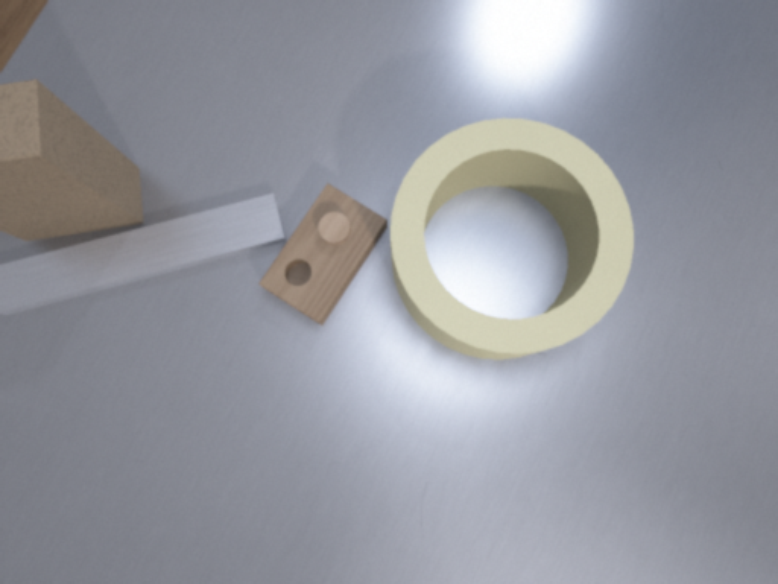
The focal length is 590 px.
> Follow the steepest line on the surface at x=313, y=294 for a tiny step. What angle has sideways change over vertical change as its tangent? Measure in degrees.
90
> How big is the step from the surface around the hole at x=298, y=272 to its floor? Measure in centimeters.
0.9
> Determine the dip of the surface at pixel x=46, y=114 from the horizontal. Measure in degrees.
89
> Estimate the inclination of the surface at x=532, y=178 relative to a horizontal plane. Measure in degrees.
90
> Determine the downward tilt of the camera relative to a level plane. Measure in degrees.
80
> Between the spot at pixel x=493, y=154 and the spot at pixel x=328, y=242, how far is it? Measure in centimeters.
8.8
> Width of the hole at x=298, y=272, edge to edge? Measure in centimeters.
1.3
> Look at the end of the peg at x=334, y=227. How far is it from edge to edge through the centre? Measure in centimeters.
1.5
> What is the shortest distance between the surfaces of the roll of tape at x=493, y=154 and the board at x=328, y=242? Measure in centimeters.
0.4
